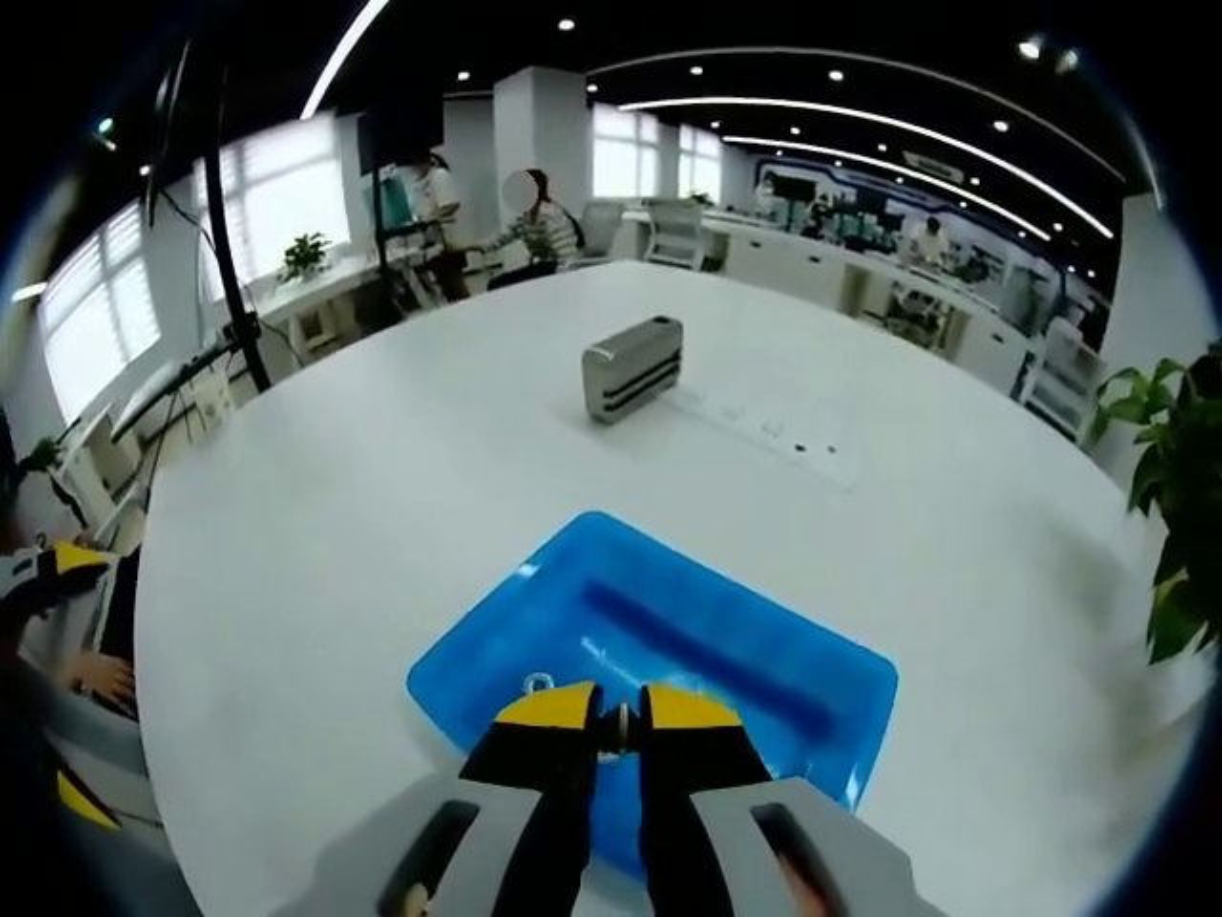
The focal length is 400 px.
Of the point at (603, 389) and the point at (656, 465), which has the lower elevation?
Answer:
The point at (656, 465)
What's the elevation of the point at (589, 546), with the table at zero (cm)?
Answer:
4.1 cm
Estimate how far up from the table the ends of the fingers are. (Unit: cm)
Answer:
6.1 cm
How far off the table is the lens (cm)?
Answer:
19.1 cm
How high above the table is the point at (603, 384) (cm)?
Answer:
4.2 cm
